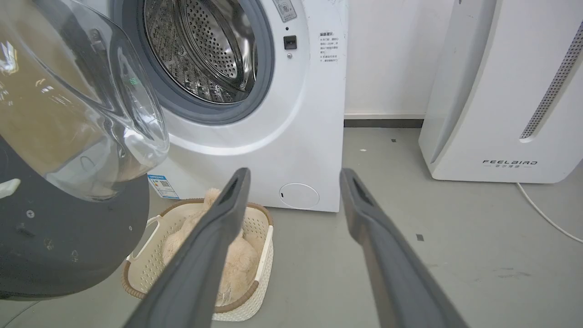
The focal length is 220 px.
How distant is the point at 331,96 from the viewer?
422 mm

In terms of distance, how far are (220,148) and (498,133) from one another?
28.57 inches

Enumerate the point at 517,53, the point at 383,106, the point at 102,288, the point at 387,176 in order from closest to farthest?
the point at 517,53 → the point at 102,288 → the point at 387,176 → the point at 383,106

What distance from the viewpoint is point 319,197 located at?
2.017 ft

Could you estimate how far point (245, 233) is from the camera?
571 mm

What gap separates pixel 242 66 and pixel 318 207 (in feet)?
1.88

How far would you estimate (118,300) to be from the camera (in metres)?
0.54

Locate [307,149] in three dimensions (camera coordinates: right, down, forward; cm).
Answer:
(3.9, -2.7, 51.4)

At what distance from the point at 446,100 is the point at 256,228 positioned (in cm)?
62.7

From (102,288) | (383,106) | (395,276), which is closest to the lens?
(395,276)

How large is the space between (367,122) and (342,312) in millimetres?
750

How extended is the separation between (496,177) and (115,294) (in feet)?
3.71

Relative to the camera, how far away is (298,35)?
38.3cm

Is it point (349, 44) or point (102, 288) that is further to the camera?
point (349, 44)

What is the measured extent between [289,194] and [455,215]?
1.564 feet

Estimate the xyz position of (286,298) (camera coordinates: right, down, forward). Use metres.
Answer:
(-0.008, 0.319, 0.511)

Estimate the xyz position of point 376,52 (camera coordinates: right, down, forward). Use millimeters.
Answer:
(312, -393, 806)

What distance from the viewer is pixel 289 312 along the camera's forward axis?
0.49 m

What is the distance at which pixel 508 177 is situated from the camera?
65.8cm

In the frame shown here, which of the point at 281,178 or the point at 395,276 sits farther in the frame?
the point at 281,178

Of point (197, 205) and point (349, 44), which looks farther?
point (349, 44)

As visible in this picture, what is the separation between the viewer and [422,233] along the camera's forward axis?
0.60 meters

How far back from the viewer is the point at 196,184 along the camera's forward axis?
2.235 feet
